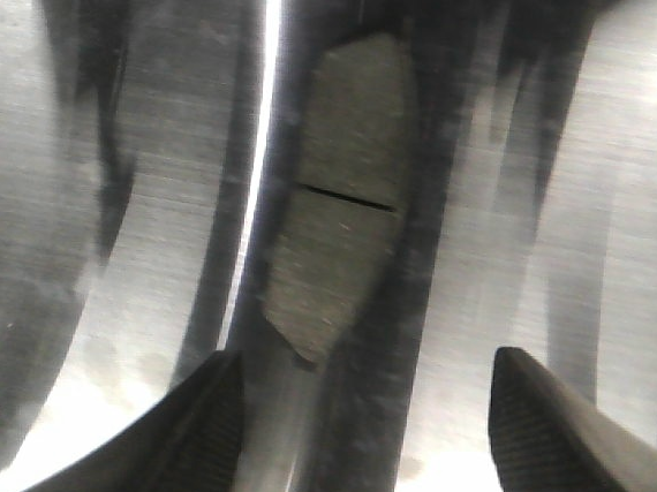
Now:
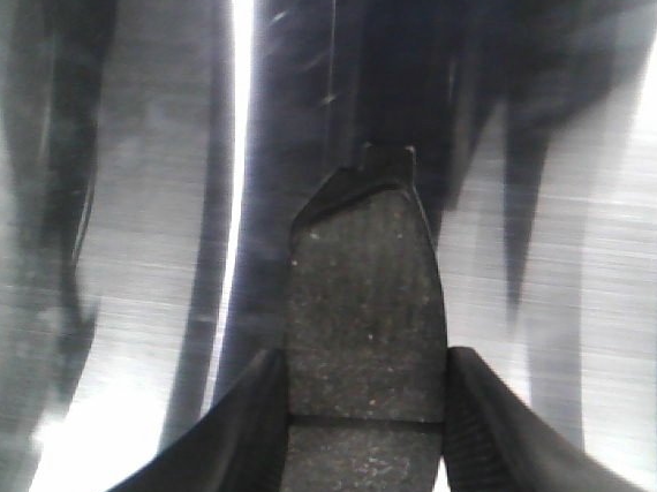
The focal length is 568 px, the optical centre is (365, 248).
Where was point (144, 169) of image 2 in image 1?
[181, 30]
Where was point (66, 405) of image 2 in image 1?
[105, 257]
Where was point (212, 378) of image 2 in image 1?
[239, 236]
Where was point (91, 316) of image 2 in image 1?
[128, 171]
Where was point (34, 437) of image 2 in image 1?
[74, 289]
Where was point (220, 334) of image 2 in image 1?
[248, 194]
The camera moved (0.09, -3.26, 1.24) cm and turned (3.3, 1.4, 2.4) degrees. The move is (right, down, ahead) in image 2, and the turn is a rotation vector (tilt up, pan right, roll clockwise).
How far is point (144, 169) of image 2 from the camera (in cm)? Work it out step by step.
In image 1: (181, 30)
Lens distortion: small
Without the rotation = (181, 30) rotated by (-3.3, -1.4, -2.4) degrees = (161, 73)
Disparity in y = 73 - 169 = -96 px
Pixels from centre = 73 - 248 = -175 px
Depth = (focal length * move down - pixels from centre * move ahead) / disparity = (568 * (-3.26) - (-175) * 1.24) / (-96) = (-1851.68 - (-217)) / (-96) = -1634.68 / (-96) = 17.0 cm
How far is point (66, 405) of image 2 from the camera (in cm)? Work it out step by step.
In image 1: (105, 257)
Lens distortion: small
Without the rotation = (105, 257) rotated by (-3.3, -1.4, -2.4) degrees = (88, 301)
Disparity in y = 301 - 405 = -104 px
Pixels from centre = 301 - 248 = 53 px
Depth = (focal length * move down - pixels from centre * move ahead) / disparity = (568 * (-3.26) - 53 * 1.24) / (-104) = (-1851.68 - 65.72) / (-104) = -1917.4 / (-104) = 18.4 cm
